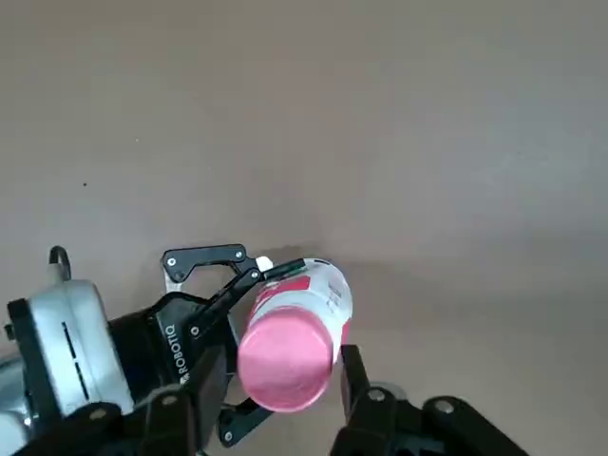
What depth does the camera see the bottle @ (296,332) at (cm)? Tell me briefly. Seen from the camera, the bottle @ (296,332) lies at a depth of 14.6 centimetres.
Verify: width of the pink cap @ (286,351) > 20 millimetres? Yes
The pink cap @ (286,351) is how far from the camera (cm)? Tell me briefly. Relative to the camera, the pink cap @ (286,351) sits at a depth of 14.5 centimetres.
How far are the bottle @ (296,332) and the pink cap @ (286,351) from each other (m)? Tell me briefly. Taking depth into account, the bottle @ (296,332) and the pink cap @ (286,351) are 0.008 metres apart.
